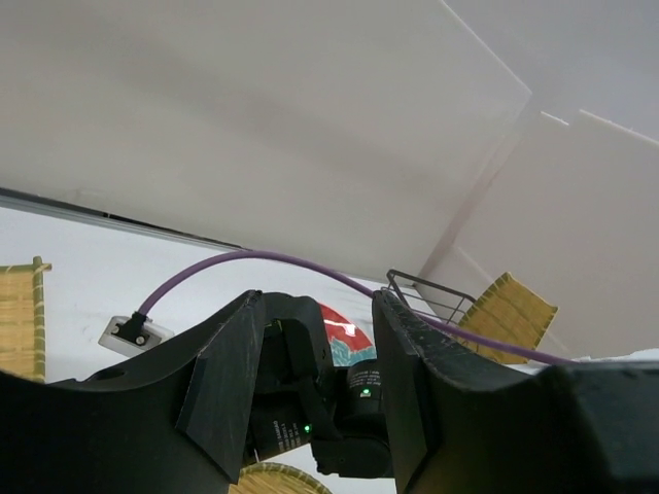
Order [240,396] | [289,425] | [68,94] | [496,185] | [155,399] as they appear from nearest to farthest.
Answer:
[155,399] → [240,396] → [289,425] → [68,94] → [496,185]

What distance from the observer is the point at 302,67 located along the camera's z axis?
0.65 m

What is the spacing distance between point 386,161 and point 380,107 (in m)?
0.12

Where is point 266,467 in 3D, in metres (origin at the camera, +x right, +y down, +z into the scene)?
(-0.067, 0.217, 0.404)

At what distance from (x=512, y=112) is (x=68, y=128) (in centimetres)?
85.0

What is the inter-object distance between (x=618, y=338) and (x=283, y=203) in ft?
2.16

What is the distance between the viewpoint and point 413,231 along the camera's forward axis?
980 millimetres

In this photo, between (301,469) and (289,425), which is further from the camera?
(301,469)

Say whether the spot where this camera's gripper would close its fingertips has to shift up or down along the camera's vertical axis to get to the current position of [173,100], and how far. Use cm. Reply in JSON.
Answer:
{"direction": "up", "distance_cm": 24.4}

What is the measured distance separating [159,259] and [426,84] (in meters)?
0.57

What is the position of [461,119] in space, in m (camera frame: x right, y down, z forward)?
(0.272, -0.280, 0.843)

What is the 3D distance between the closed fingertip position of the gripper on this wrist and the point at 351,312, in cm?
63.8

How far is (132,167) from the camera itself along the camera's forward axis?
630 millimetres

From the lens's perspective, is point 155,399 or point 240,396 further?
point 240,396

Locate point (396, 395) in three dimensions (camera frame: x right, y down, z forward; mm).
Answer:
(16, 34, 97)

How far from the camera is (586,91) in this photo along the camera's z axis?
943 millimetres

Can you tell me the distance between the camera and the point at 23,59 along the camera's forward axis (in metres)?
0.50

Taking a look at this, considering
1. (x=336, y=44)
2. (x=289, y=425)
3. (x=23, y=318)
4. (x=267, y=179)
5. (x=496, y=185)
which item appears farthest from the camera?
(x=496, y=185)

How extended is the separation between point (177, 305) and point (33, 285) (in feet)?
0.55

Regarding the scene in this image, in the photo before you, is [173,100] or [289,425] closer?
[289,425]

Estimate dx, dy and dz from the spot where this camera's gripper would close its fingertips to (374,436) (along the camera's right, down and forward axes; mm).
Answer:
(33, 105, 115)

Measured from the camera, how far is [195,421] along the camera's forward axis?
76 millimetres

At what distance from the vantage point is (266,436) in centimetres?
28.8

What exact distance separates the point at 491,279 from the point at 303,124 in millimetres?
562

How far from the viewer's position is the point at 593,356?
0.74 metres

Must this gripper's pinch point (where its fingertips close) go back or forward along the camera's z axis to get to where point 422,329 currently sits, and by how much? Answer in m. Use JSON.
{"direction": "back", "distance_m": 0.049}

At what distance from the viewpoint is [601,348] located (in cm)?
73.3
